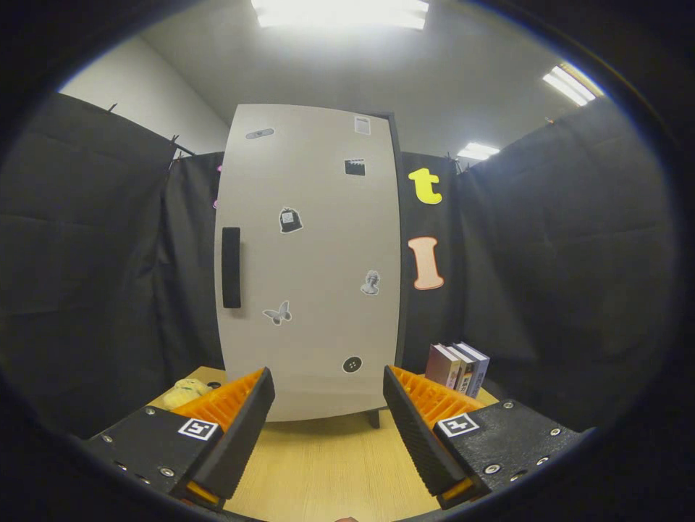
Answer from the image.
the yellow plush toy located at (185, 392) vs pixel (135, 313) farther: Pixel (135, 313).
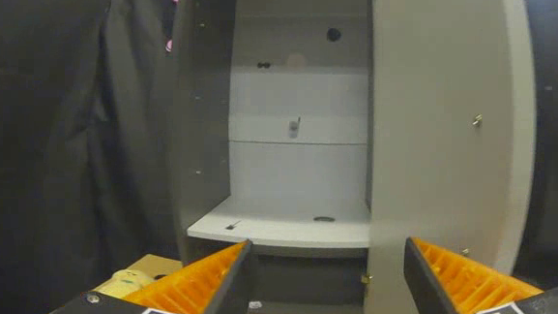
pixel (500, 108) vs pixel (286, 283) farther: Pixel (286, 283).
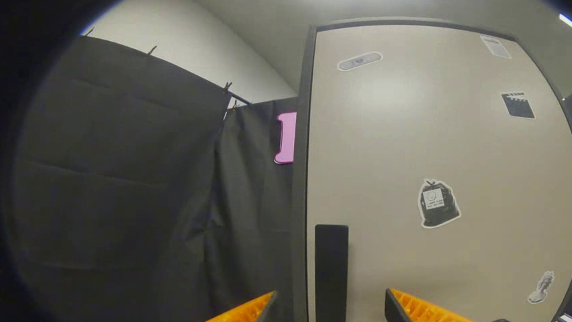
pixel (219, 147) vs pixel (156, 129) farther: Pixel (219, 147).
